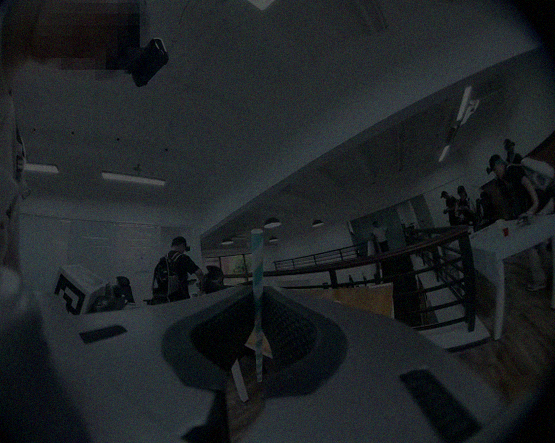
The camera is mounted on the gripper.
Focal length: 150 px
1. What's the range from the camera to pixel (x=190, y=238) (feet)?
12.3
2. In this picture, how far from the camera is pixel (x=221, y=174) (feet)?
11.0
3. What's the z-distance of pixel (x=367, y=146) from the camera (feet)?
12.7
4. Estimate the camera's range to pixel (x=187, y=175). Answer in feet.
11.8
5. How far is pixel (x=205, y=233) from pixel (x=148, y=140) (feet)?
9.0
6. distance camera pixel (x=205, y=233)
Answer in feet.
12.6
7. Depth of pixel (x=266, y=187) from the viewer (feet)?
7.3
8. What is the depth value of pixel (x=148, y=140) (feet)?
7.3
